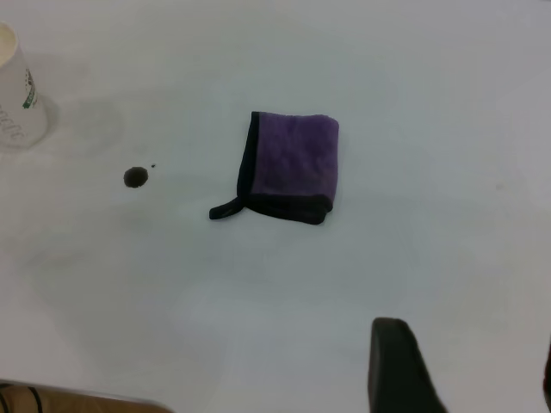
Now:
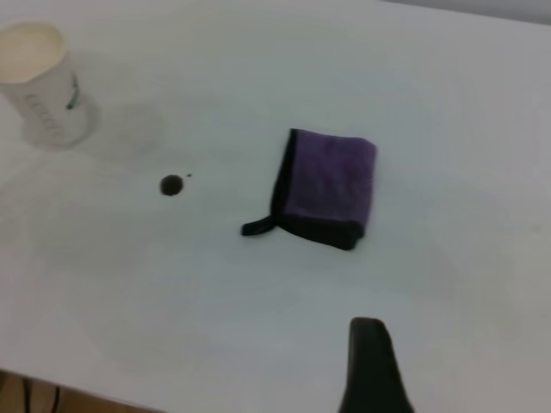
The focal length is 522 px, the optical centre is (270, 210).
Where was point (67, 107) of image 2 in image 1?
[24, 106]
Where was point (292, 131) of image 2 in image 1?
[254, 114]
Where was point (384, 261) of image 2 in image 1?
[354, 232]
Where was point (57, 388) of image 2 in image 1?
[33, 390]
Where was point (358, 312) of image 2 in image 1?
[332, 283]
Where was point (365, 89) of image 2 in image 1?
[322, 70]
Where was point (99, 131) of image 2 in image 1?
[59, 130]
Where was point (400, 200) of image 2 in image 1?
[365, 173]
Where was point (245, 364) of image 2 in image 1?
[224, 344]
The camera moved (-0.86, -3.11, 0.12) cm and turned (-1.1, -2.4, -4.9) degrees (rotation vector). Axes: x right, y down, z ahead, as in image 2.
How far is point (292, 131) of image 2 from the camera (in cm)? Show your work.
Same point in image 1: (254, 114)
Lens distortion: small
Corrected for the turn = (254, 114) rotated by (1.1, 2.4, 4.9) degrees = (285, 104)
Parallax in y = 104 − 131 = -27 px
Pixels from centre = 104 − 210 = -106 px
Depth = (focal length × move down − pixels from centre × move ahead) / parallax = (522 × (-3.11) − (-106) × 0.12) / (-27) = (-1623.42 − (-12.72)) / (-27) = -1610.7 / (-27) = 59.7 cm
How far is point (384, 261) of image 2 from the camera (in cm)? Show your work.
Same point in image 1: (354, 232)
Lens distortion: small
Corrected for the turn = (354, 232) rotated by (1.1, 2.4, 4.9) degrees = (375, 230)
Parallax in y = 230 − 261 = -31 px
Pixels from centre = 230 − 210 = 20 px
Depth = (focal length × move down − pixels from centre × move ahead) / parallax = (522 × (-3.11) − 20 × 0.12) / (-31) = (-1623.42 − 2.4) / (-31) = -1625.82 / (-31) = 52.4 cm
